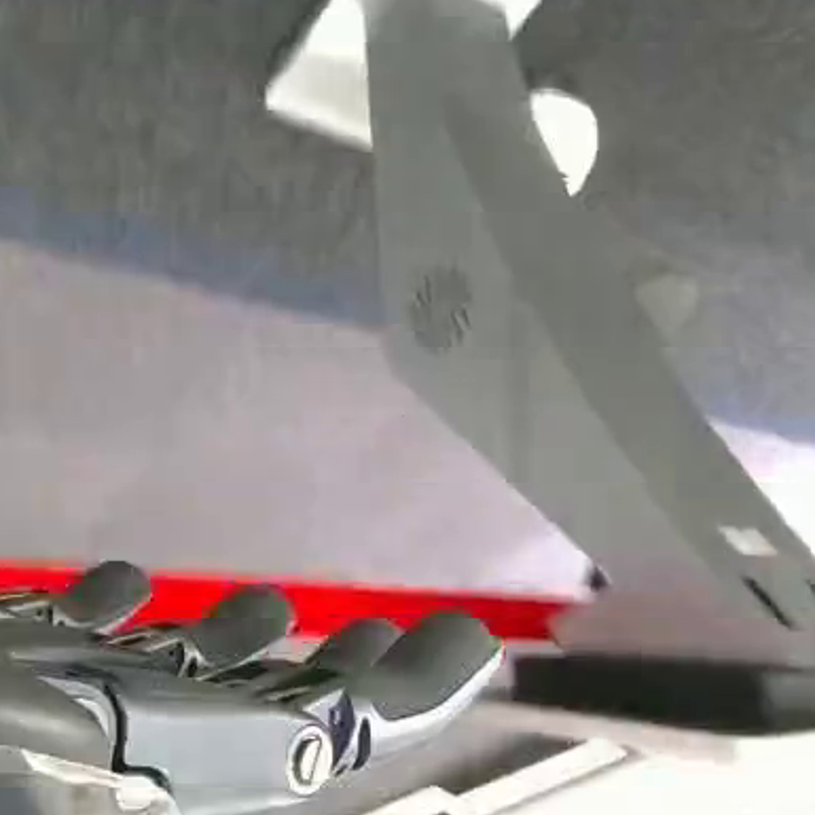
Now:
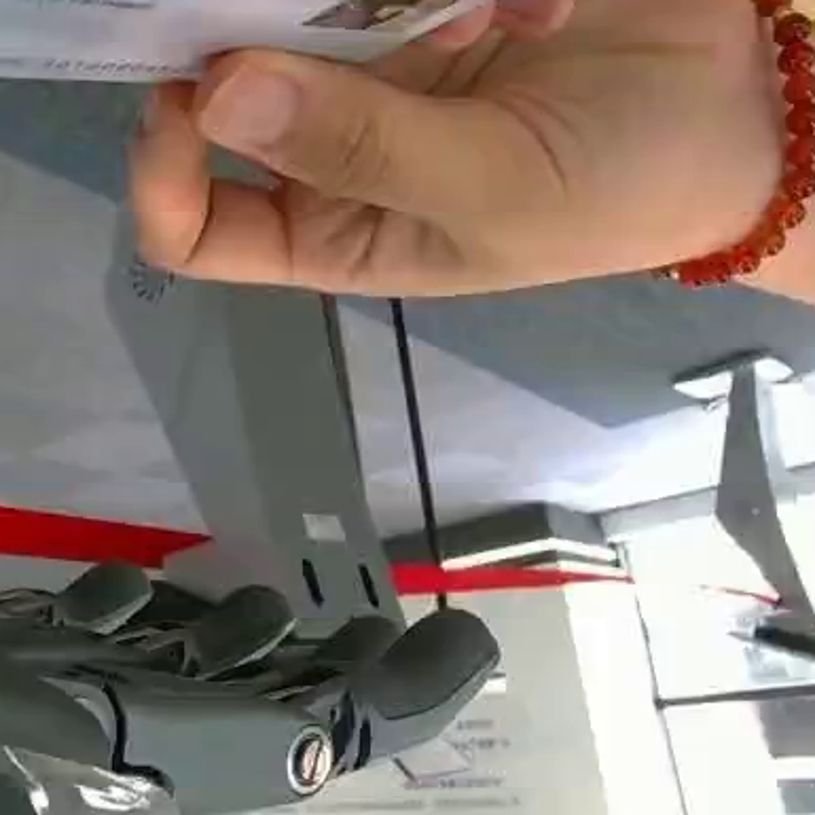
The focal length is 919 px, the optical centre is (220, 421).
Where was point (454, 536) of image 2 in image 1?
hidden
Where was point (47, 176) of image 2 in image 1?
[268, 312]
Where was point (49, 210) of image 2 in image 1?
[274, 349]
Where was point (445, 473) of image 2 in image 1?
hidden
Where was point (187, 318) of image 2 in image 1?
[498, 350]
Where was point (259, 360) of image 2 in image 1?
[600, 371]
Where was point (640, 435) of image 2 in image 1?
out of view
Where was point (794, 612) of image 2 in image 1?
out of view
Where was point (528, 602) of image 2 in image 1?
out of view
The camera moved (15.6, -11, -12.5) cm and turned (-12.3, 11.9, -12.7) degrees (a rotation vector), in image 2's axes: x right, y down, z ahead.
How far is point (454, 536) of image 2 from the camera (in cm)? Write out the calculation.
Same point in image 1: hidden, so can't triangulate
Estimated depth ≈ 507.6 cm
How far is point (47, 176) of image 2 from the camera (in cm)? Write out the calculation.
Same point in image 1: (268, 312)
Lens distortion: small
Corrected for the turn = (268, 312) rotated by (12.3, -11.9, 12.7) degrees = (122, 95)
Disparity in y = 95 - 176 = -81 px
Pixels from centre = 95 - 421 = -326 px
Depth = (focal length * move down - pixels from centre * move ahead) / disparity = (919 * (-11) - (-326) * (-12.5)) / (-81) = (-10109 - 4075) / (-81) = -14184 / (-81) = 175.1 cm
